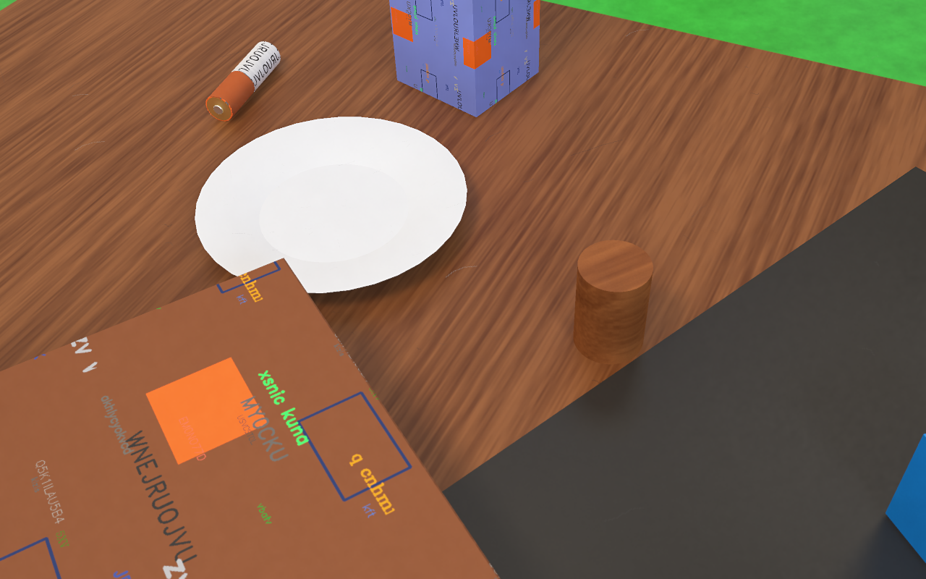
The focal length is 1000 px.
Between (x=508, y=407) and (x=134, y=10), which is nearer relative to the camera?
(x=508, y=407)

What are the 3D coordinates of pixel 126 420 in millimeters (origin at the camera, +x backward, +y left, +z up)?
(-386, 131, -51)

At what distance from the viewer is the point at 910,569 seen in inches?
15.29

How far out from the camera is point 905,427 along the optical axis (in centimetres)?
43.6

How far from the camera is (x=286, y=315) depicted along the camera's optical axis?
42.3 centimetres

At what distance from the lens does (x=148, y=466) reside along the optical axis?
1.217ft

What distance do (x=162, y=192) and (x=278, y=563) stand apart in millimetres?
295

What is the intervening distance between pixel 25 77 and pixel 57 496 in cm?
39.4

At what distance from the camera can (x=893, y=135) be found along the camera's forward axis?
0.582 metres

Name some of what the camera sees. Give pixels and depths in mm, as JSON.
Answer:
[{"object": "plate", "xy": [333, 202], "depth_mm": 552}, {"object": "battery", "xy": [243, 81], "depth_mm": 619}]

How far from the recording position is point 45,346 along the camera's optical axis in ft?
1.605

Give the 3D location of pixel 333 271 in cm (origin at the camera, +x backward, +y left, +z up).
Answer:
(-50.3, 6.5, 0.9)

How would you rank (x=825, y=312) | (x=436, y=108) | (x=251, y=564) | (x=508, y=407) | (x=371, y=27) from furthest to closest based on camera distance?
(x=371, y=27) → (x=436, y=108) → (x=825, y=312) → (x=508, y=407) → (x=251, y=564)

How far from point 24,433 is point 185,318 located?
0.256ft

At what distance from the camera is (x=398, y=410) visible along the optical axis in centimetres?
45.3

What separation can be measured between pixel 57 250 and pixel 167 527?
0.243m

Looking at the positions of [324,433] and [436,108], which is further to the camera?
[436,108]

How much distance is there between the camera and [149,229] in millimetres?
548
